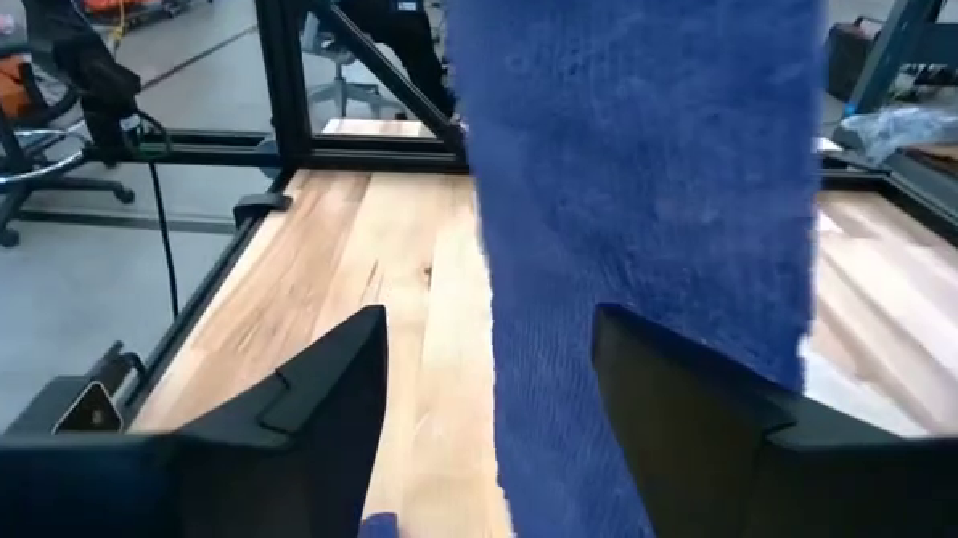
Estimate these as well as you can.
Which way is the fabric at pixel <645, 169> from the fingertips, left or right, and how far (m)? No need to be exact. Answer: 0.03 meters right
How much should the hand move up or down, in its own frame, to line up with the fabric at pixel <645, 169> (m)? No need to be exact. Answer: 0.03 meters up
